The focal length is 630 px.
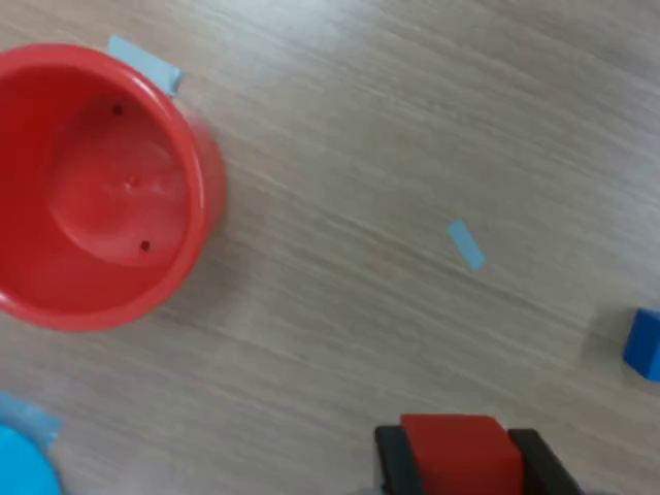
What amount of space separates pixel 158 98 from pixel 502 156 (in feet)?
0.486

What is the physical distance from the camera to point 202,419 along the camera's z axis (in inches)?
11.99

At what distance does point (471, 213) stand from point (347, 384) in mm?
98

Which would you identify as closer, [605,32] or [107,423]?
[605,32]

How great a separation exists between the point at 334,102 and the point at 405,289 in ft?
0.293

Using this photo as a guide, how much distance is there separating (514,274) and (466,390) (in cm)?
5.9

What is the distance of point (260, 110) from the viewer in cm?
27.4

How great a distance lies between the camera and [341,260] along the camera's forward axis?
11.25 inches

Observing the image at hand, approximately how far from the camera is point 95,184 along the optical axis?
0.276 meters

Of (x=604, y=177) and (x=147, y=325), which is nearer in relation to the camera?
(x=604, y=177)

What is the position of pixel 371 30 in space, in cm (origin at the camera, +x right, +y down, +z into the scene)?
(1.8, -9.2, 26.5)

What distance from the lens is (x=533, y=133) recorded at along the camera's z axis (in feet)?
0.889

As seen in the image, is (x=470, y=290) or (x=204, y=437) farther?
(x=204, y=437)

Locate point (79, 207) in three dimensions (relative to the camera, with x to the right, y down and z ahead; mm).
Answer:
(-109, -18, 279)

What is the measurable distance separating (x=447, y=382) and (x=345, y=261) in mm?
75

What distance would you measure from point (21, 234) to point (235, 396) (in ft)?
0.392

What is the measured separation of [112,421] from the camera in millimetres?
307

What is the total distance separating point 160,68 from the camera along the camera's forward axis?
27.1 centimetres

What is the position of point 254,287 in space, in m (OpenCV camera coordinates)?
(-0.035, 0.017, 0.290)

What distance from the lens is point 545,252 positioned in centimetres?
28.1

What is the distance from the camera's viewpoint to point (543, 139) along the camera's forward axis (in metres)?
0.271
